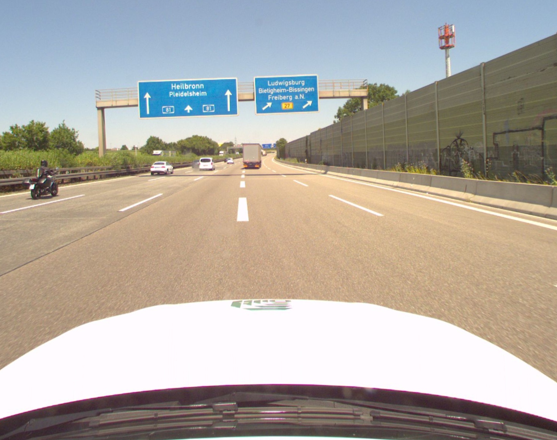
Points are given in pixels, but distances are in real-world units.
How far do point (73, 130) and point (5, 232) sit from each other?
7175cm

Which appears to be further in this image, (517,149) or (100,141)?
(100,141)

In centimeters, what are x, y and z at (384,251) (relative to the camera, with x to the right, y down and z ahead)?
(172, 48, 639)

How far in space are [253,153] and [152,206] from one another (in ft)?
145

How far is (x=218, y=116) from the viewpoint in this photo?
1299 inches

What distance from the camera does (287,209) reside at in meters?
11.7

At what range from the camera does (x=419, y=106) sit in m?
21.7

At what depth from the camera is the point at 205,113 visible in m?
32.8

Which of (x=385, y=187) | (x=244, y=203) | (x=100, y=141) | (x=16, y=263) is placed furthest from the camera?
(x=100, y=141)

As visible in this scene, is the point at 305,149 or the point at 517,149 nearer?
the point at 517,149

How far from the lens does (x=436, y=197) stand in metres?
15.3

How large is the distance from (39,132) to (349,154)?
5101 cm

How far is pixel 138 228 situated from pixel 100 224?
1.40 m

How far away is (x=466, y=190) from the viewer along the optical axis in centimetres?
1453

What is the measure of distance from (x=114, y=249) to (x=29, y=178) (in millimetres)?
10326

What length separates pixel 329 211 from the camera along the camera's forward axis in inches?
437

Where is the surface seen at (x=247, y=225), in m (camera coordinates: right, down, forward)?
(-0.75, 0.09, 8.82)

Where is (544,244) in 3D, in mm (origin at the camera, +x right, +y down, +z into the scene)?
(4589, 377, 6878)

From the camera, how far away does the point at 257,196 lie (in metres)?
15.7

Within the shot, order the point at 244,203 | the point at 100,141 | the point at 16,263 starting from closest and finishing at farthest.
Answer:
the point at 16,263 < the point at 244,203 < the point at 100,141

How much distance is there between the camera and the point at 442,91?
19.0 metres

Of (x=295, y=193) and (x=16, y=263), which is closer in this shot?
(x=16, y=263)

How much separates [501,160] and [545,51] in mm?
4343
